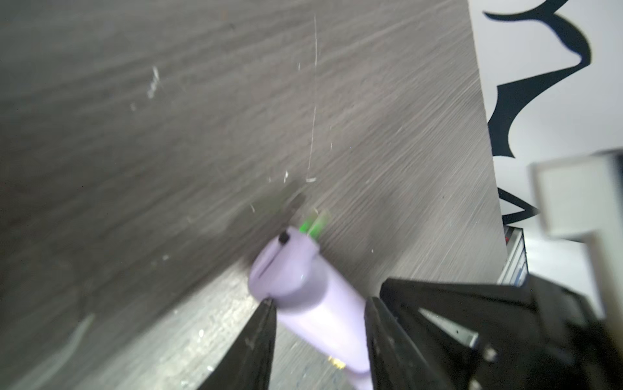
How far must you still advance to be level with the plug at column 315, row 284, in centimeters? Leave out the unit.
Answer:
1.0
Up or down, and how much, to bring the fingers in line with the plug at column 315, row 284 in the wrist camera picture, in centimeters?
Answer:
0.3 up
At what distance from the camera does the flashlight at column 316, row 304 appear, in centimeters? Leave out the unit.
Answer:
10.0
